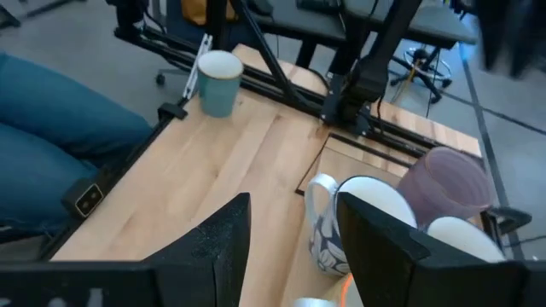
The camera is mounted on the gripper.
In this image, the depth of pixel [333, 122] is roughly 0.69 m.
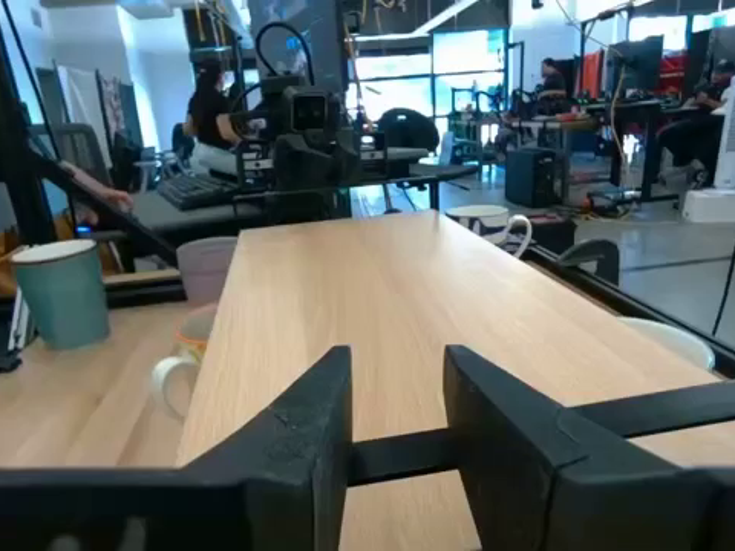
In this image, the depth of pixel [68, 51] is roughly 4.74 m.
